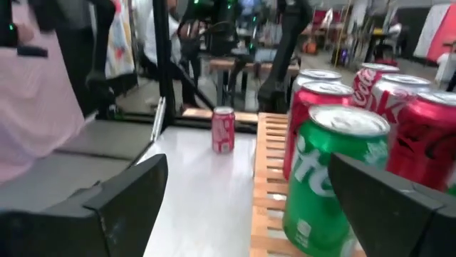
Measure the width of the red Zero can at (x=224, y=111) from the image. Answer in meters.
0.061 meters
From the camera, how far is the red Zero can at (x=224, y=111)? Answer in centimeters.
62.7 centimeters
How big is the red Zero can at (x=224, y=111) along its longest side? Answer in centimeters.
13.0 centimeters
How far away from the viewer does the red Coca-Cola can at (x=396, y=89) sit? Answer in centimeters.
29.3 centimeters
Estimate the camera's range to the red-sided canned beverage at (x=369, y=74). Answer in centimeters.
37.4 centimeters
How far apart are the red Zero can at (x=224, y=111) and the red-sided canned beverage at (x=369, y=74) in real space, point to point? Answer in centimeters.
35.2 centimeters
